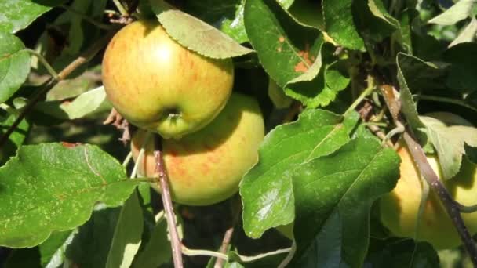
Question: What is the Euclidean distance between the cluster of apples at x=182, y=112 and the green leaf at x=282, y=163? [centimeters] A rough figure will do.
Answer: about 6 cm

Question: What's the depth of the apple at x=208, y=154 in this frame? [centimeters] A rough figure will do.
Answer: about 57 cm

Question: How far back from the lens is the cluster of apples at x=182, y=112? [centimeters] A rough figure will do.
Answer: about 54 cm

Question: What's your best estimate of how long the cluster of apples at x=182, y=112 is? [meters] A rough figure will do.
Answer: about 0.10 m

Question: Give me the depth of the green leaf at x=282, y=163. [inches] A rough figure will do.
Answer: about 21 in

